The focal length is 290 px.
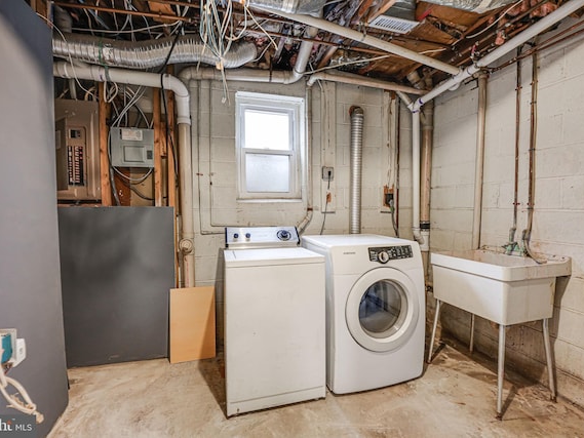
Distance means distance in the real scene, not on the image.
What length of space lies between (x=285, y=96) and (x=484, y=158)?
67.1 inches

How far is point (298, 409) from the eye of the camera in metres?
1.66

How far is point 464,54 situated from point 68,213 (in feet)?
10.3

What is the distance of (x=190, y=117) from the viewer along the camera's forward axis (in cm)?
234

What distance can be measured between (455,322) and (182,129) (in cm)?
283

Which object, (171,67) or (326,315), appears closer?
(326,315)

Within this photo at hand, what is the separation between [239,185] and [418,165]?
1.71 metres

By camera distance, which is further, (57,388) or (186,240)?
(186,240)

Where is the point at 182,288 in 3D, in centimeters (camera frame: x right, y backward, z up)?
(-87, -229, -56)

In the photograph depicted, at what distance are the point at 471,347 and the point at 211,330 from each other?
6.80 ft

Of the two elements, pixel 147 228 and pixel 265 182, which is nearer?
pixel 147 228

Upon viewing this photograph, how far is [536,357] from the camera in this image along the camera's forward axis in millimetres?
1865

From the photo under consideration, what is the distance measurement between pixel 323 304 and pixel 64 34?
2382mm

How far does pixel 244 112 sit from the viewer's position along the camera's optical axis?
8.39ft

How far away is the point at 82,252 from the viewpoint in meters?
2.04

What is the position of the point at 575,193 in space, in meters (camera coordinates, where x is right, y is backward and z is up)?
(1.66, -1.67, 0.15)

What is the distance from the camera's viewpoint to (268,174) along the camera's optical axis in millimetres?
2638

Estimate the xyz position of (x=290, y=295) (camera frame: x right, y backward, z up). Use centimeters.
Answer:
(-1, -166, -45)

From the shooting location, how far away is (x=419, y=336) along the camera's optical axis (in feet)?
6.20

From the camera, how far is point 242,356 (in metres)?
1.60

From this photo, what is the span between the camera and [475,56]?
2.06m

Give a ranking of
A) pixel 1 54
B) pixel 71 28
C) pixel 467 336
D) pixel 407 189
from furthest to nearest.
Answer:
pixel 407 189 → pixel 467 336 → pixel 71 28 → pixel 1 54

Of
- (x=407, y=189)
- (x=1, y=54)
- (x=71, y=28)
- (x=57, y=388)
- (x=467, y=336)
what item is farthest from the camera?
(x=407, y=189)
